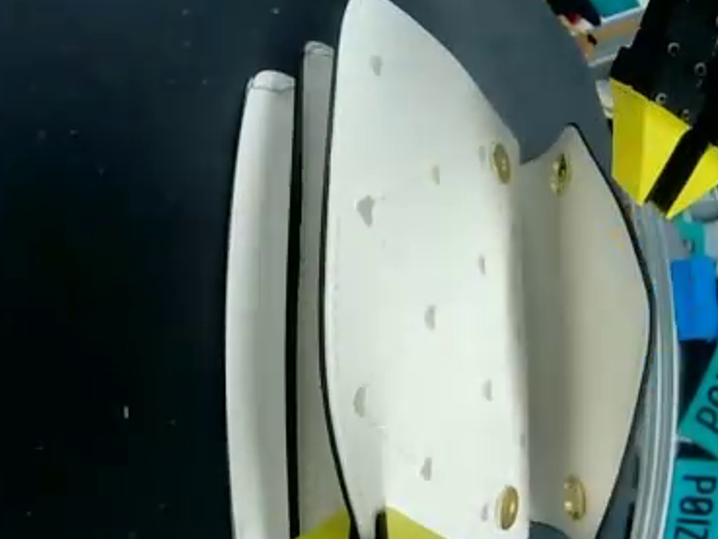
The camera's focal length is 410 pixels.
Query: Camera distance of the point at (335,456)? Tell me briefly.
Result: Depth: 3.6 inches.
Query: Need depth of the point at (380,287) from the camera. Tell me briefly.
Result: Its depth is about 4.4 inches.
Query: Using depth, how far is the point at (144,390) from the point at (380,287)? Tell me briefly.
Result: That's roughly 3.1 inches.
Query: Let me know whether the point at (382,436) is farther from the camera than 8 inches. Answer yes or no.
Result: No
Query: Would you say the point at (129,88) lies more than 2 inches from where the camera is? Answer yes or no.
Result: Yes
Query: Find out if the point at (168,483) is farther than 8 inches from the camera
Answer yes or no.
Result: No
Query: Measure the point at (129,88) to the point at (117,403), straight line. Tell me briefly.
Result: 4.4 inches or so.
